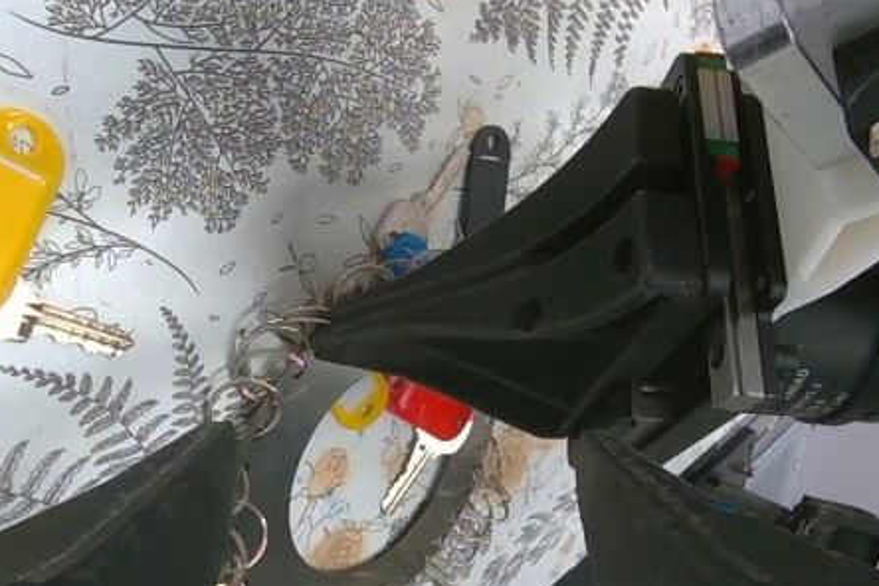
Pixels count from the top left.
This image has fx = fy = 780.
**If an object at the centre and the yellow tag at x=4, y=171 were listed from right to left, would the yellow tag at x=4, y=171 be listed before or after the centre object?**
After

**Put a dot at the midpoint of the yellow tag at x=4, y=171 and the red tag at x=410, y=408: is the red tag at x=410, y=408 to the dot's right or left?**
Right

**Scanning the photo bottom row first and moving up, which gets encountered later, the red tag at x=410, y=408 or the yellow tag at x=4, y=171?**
The yellow tag

